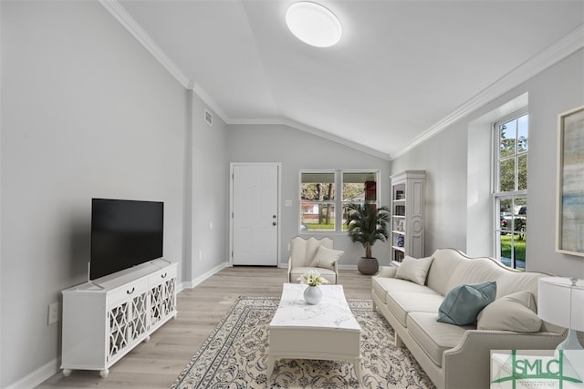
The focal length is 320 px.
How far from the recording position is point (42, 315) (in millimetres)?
2256

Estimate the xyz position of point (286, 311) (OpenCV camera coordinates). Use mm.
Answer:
(-42, 979, 2703)

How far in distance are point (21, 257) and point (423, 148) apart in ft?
15.4

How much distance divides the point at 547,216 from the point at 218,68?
3958 mm

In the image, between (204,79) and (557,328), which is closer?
(557,328)

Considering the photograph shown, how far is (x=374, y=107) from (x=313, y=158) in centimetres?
259

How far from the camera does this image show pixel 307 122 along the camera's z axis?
20.5 feet

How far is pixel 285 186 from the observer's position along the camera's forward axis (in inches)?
261

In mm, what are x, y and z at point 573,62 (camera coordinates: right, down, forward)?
(1818, -854, 2082)

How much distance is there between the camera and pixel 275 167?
262 inches

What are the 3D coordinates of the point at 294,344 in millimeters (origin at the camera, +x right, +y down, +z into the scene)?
(17, 1093, 2342)

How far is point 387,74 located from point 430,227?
2.33 metres

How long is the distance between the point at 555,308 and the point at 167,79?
444 centimetres

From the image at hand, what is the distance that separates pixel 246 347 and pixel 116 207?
166cm

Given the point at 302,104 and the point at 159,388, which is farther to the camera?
the point at 302,104

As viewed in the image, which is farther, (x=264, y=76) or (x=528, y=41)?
(x=264, y=76)

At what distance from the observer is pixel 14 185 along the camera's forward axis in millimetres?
2059

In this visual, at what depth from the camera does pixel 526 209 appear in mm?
2568

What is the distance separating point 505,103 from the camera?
2.81 metres

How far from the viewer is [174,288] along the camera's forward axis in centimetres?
348

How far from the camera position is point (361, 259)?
5.97m

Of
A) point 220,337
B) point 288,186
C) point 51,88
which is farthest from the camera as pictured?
point 288,186

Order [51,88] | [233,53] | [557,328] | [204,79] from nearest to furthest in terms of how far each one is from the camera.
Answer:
[557,328] < [51,88] < [233,53] < [204,79]
